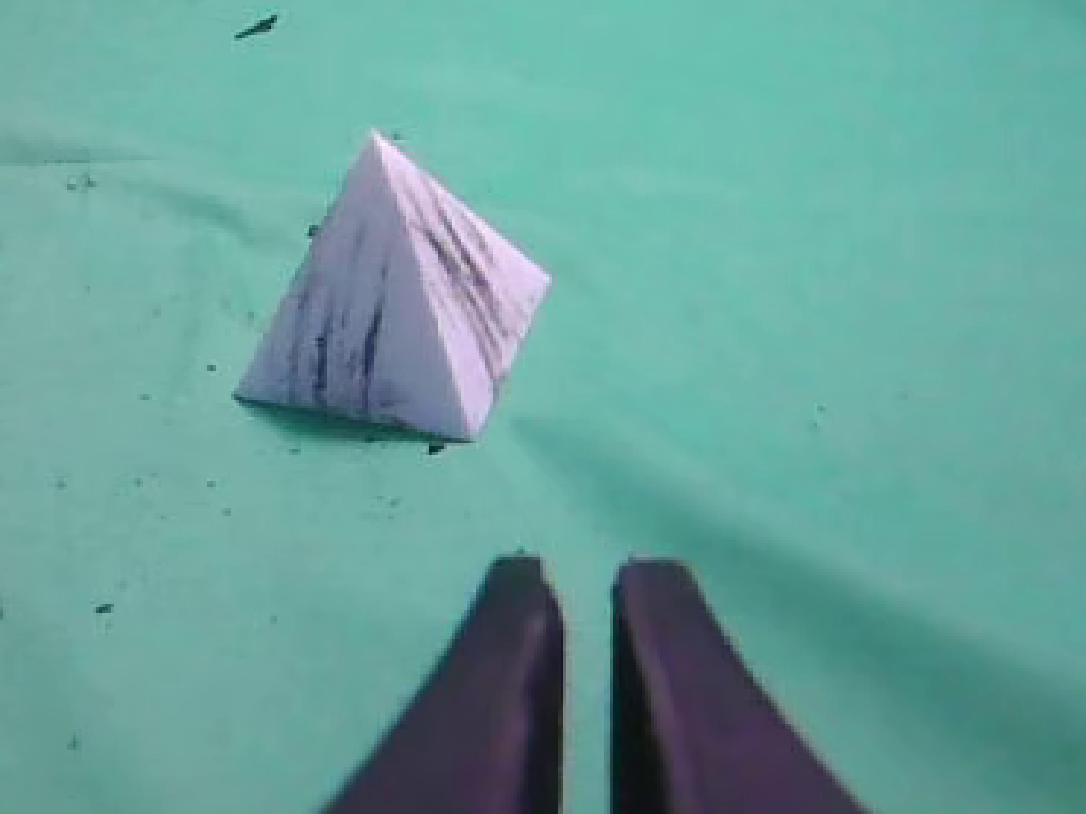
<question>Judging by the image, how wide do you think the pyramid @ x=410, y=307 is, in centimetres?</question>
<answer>Approximately 5.3cm</answer>
